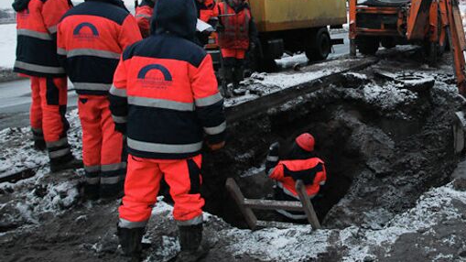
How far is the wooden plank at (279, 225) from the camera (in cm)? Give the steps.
Opposite edges: (256, 224), (297, 225)
Real size ≈ 37.5 cm
Size in pixels = √((297 − 256)² + (225 − 224)²) = 41 px
Focal length ≈ 470 px
Depth = focal length × real size / size in pixels = 470 × 37.5 / 41 = 429.9 cm
